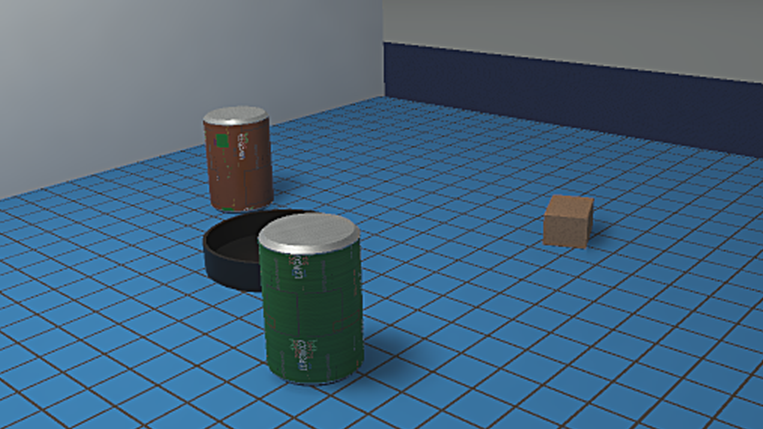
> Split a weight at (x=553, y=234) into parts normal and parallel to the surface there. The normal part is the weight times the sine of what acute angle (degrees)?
0
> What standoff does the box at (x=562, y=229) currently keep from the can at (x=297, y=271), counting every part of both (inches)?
11
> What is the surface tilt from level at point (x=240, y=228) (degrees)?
89
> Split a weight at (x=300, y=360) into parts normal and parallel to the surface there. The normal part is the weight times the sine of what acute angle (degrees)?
0
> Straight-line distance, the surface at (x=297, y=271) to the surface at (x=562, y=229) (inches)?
14
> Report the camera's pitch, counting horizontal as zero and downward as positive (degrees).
20
